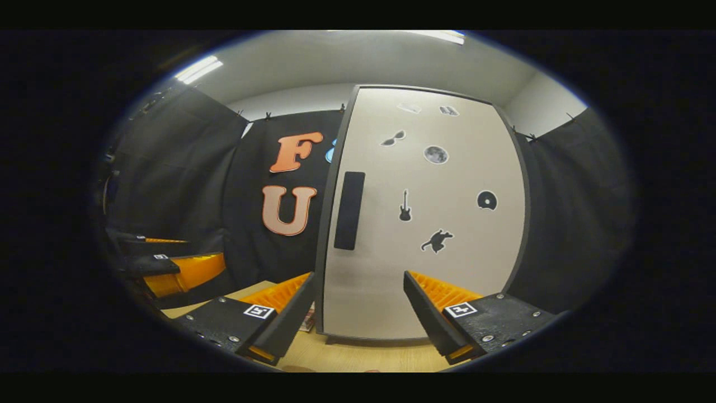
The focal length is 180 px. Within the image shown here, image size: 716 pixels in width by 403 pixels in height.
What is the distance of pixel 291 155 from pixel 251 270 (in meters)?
0.838

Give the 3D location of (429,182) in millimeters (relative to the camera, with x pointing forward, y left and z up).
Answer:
(288, -123, 46)

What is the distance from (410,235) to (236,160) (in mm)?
1101

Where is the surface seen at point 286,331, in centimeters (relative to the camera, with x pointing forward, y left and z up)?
(6.5, 3.8, -7.5)

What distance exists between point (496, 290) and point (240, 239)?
46.82 inches

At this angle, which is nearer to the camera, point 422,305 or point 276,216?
point 422,305

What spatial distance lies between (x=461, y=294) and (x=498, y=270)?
24.6 cm

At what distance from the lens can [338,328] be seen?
274mm

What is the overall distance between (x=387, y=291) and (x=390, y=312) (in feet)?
0.160

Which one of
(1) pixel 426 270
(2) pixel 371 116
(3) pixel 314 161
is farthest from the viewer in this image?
(3) pixel 314 161

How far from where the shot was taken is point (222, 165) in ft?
2.558

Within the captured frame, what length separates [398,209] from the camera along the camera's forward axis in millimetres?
289

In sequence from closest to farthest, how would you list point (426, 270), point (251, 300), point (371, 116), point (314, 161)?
point (251, 300), point (426, 270), point (371, 116), point (314, 161)

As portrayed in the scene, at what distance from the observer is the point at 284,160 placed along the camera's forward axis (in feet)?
2.989

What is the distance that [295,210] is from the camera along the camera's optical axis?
90.1 cm

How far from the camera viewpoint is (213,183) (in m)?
0.747

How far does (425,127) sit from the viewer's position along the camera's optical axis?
0.315m

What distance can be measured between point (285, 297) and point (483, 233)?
31.0 centimetres

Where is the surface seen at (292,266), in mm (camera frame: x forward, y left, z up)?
(907, 379, -390)

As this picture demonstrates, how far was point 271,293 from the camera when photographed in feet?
0.310

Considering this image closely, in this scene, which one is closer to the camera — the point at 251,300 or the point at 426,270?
the point at 251,300

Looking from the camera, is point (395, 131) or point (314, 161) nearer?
point (395, 131)

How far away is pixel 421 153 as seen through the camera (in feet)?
0.992
